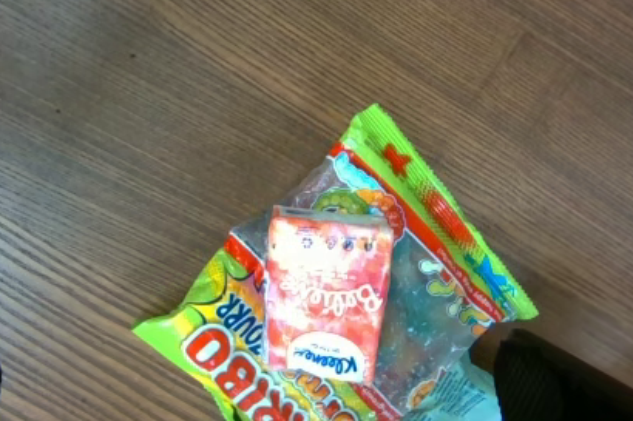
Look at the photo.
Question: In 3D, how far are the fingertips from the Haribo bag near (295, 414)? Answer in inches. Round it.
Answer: 7 in

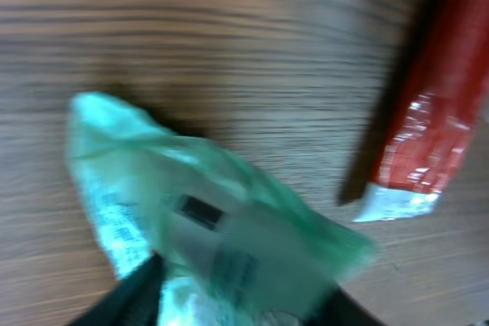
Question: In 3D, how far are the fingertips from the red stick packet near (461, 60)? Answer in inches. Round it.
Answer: 4 in

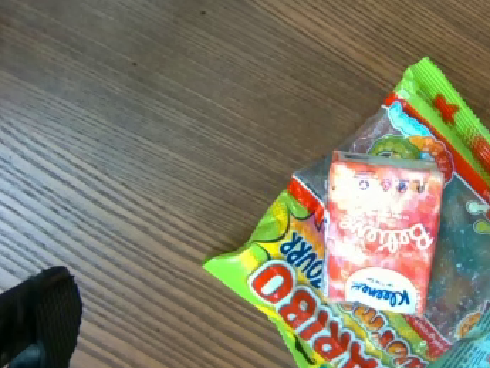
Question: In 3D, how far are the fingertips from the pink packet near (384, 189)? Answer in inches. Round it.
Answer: 5 in

